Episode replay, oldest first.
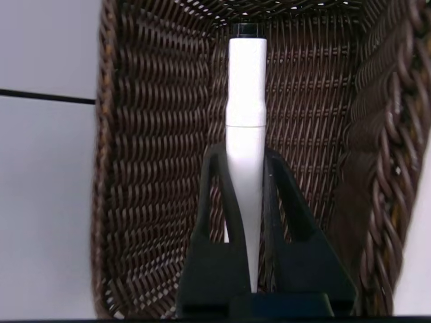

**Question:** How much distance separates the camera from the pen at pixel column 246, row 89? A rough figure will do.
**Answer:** Around 0.11 m

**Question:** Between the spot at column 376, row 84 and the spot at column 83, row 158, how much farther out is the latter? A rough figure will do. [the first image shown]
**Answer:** Around 0.08 m

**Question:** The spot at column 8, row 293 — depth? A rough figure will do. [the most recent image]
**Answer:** Around 0.20 m

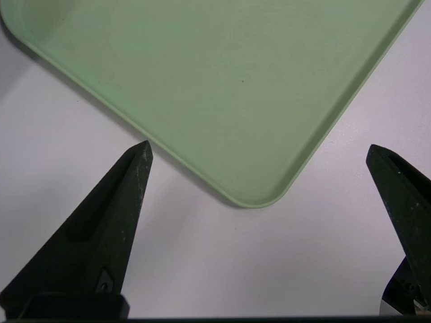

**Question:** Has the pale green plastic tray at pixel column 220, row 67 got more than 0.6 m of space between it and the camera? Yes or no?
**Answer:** No

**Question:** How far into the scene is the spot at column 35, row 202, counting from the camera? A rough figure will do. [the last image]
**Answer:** Around 0.24 m

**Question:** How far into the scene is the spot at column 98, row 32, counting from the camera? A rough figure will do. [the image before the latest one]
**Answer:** Around 0.21 m

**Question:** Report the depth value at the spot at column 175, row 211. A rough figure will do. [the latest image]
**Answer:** Around 0.25 m

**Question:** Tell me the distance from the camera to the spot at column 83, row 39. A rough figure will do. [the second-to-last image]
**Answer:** Around 0.20 m

